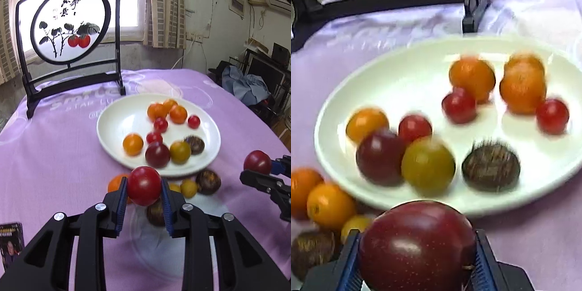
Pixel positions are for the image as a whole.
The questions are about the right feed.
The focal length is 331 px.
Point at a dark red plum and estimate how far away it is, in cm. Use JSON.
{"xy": [417, 257], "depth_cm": 9.6}
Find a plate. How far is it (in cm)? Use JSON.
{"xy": [374, 91], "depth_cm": 35.7}
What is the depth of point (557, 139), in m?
0.26
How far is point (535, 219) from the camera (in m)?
0.21
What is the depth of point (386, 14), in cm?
58.9
